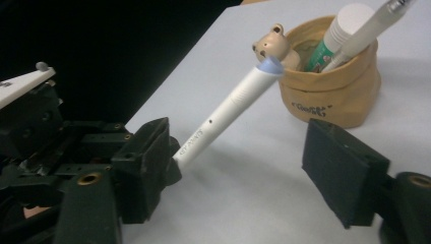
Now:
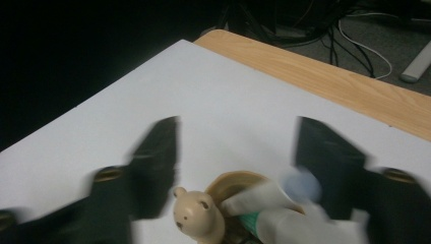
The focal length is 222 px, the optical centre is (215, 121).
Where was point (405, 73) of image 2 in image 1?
out of view
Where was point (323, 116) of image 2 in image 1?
out of view
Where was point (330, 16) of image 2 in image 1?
out of view
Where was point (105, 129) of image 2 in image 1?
[188, 86]
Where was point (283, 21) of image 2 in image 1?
out of view
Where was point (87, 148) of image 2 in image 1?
[179, 101]
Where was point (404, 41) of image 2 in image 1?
out of view
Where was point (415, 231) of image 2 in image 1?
on the gripper
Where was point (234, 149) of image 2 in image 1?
hidden
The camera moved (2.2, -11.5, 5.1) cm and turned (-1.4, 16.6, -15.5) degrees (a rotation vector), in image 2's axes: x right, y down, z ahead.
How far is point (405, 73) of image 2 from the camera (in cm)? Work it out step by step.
In image 1: out of view, so can't triangulate
Depth ≈ 108.3 cm
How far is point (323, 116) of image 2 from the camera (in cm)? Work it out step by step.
In image 1: out of view, so can't triangulate
Depth ≈ 28.0 cm
